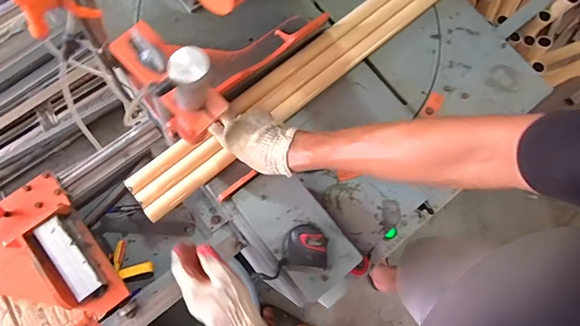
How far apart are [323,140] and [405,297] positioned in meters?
0.562

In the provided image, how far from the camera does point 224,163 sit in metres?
0.625

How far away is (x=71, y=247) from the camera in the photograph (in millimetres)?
549

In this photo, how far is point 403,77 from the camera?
2.464ft

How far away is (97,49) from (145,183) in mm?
222

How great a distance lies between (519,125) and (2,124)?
1351mm

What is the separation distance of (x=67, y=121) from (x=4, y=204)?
0.732 meters

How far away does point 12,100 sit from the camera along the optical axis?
1.125m

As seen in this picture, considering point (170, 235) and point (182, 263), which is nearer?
point (182, 263)

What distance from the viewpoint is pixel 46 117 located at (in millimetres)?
1182

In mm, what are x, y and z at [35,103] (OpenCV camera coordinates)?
(-817, -191, 1154)

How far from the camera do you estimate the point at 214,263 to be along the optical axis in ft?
1.697

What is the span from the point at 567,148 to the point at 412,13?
1.675 feet

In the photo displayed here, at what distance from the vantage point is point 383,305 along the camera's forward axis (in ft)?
4.457

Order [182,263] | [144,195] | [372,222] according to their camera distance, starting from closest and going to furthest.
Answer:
[182,263] → [144,195] → [372,222]

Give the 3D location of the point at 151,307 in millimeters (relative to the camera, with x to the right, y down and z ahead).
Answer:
(-238, 248, 654)

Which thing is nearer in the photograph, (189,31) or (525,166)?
(525,166)

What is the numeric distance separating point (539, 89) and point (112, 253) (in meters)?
0.838

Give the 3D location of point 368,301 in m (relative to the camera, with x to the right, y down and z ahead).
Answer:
(0.248, 0.453, 1.351)

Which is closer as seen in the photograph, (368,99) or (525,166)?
(525,166)

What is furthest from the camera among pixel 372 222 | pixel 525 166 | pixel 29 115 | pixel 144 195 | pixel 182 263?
pixel 29 115

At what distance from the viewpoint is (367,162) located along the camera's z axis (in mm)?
490

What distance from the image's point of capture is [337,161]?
510 mm
